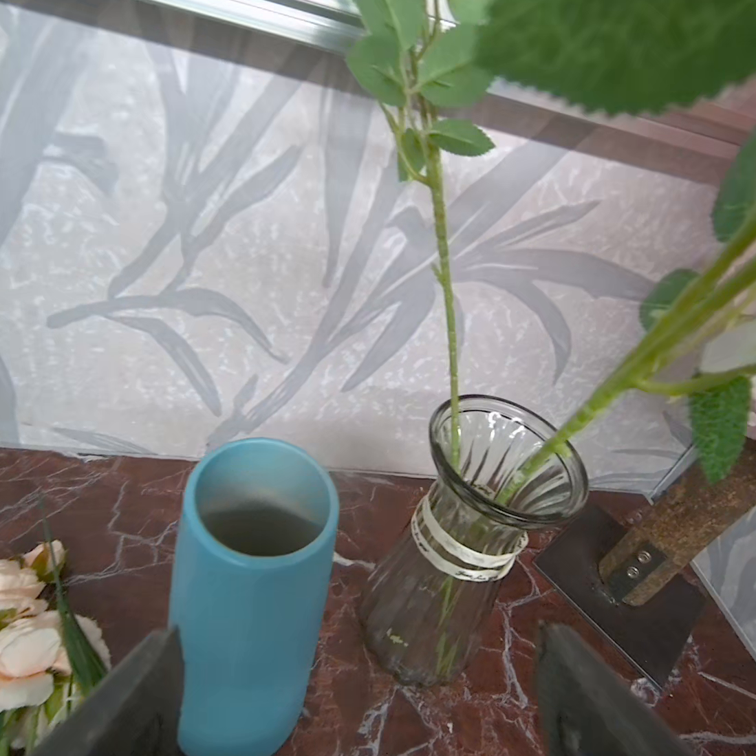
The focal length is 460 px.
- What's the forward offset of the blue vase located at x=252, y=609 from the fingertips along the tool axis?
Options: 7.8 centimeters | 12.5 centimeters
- 7.8 centimeters
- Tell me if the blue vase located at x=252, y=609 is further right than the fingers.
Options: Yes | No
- No
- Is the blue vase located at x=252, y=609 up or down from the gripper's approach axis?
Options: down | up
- down
